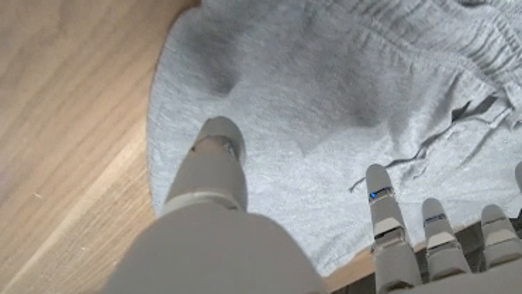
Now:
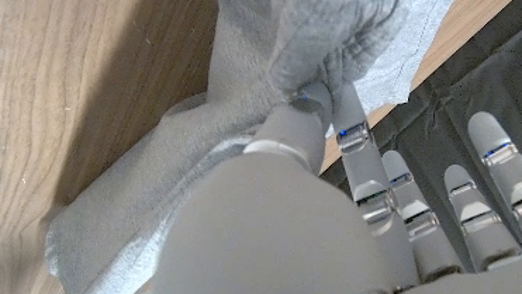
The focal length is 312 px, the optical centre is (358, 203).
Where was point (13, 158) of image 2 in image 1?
[123, 247]
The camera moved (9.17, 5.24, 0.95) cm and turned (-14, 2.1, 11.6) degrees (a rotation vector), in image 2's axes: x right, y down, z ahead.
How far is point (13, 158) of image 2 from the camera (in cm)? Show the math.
In image 1: (123, 247)
Lens distortion: small
Without the rotation = (123, 247) rotated by (14, -2.1, -11.6) degrees = (117, 219)
Shift in x = 117 − 13 = 104 px
Pixels from centre = 117 − 358 = -241 px
Depth = (focal length × move right − pixels from centre × move ahead) / shift = (312 × 9.17 − (-241) × 0.95) / 104 = (2861.04 − (-228.95)) / 104 = 3089.99 / 104 = 29.7 cm
